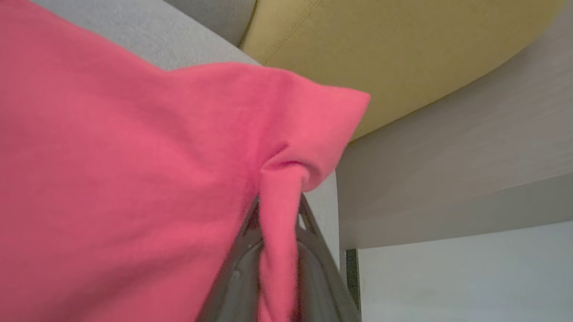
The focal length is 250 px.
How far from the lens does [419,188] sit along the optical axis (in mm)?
451

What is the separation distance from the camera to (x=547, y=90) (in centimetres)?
34.5

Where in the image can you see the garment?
(104, 179)

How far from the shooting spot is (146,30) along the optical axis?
0.24m

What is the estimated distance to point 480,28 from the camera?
0.33 meters

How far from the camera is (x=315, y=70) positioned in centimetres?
39.2

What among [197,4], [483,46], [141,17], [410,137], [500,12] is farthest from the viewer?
[410,137]

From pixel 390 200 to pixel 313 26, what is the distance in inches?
13.31

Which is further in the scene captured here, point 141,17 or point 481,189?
point 481,189

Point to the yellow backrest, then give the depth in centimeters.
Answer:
[406,44], 34.7 centimeters

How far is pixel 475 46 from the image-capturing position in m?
0.35

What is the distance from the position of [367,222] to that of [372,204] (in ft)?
0.14

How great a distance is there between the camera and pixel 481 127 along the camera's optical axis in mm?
399

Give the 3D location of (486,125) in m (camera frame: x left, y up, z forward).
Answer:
(-0.313, 0.056, 0.396)

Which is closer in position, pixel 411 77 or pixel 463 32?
pixel 463 32

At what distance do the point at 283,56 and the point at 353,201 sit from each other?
330 mm

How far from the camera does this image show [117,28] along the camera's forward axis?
21.3 centimetres

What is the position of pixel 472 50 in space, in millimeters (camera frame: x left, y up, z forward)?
(-256, 151, 352)

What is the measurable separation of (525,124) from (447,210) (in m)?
0.17
